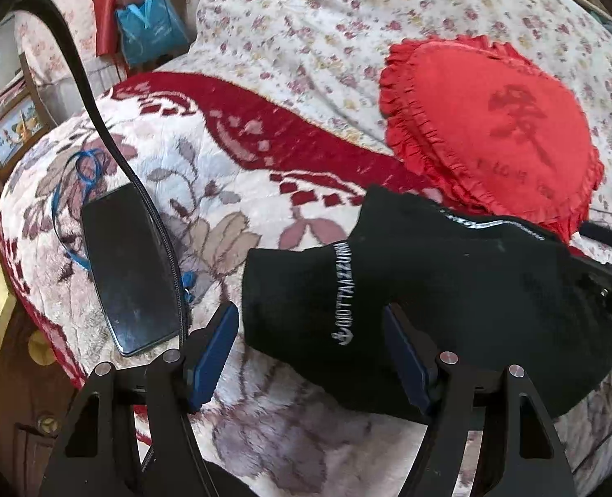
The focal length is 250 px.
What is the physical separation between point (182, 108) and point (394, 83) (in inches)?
12.76

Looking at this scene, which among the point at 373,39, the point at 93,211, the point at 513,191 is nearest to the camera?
the point at 93,211

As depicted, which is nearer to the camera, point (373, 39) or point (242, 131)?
point (242, 131)

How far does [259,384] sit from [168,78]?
19.07 inches

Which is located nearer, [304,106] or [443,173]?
[443,173]

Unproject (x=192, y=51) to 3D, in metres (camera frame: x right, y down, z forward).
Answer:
(-0.321, -0.552, 0.498)

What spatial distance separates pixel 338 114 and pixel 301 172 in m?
0.167

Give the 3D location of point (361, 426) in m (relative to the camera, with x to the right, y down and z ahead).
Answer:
(0.037, 0.119, 0.136)

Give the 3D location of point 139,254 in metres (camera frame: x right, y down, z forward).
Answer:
(-0.150, 0.006, 0.193)

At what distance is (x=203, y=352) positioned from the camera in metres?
0.078

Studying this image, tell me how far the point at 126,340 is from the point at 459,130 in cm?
42.4

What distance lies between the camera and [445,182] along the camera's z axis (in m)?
0.279

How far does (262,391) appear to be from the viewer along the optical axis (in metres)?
0.154

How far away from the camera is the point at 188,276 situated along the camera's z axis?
0.696 ft

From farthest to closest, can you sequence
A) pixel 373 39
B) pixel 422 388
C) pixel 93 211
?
pixel 373 39 → pixel 93 211 → pixel 422 388

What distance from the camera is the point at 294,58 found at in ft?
1.286

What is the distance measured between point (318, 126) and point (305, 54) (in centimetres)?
18.8

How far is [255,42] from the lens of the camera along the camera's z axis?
415 millimetres

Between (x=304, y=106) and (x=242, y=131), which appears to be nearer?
(x=242, y=131)

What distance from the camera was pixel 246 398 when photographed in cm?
15.2

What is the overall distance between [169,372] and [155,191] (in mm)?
234

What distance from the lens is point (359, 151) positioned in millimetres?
340

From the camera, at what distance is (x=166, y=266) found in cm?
20.1
